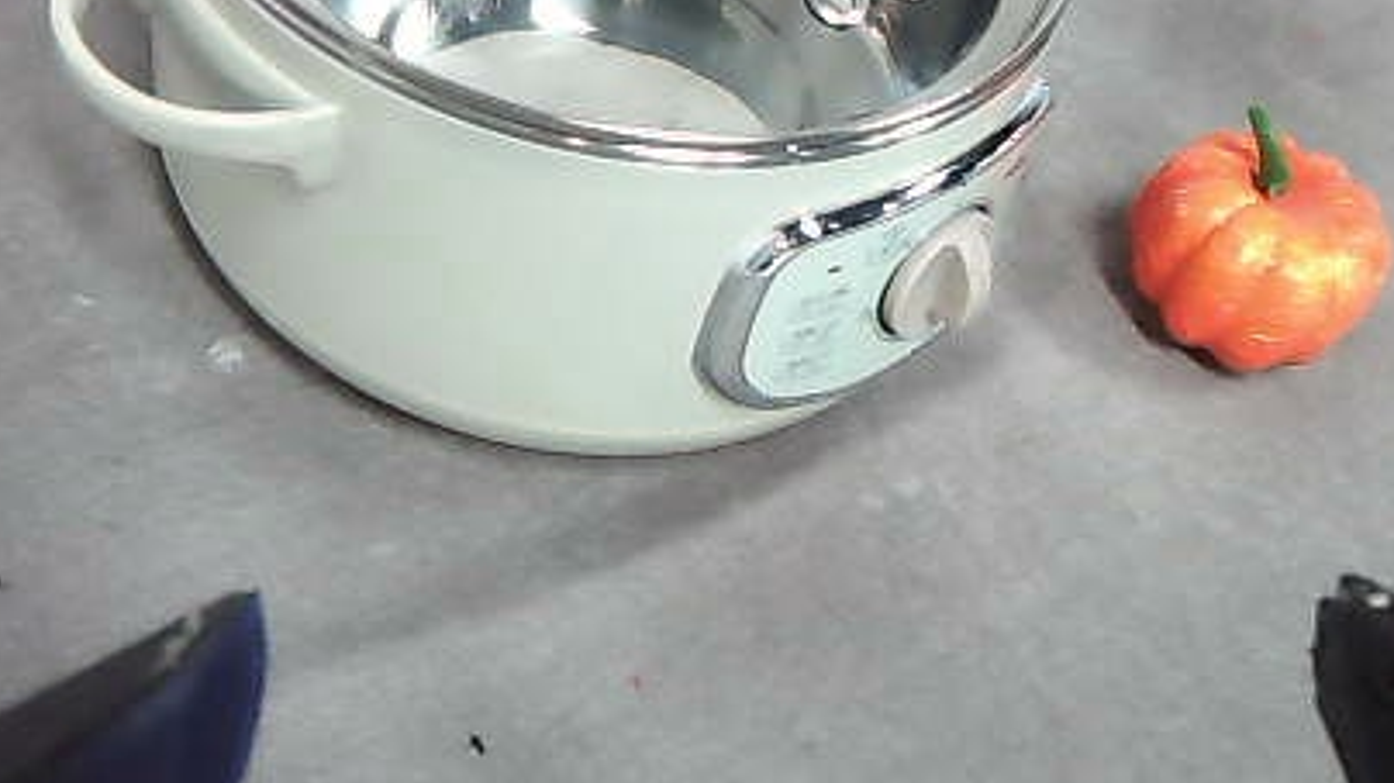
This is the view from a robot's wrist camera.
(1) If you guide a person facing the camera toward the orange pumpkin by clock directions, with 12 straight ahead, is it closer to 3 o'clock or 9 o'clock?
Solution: 9 o'clock
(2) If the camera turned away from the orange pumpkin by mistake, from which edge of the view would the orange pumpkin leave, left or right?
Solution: right
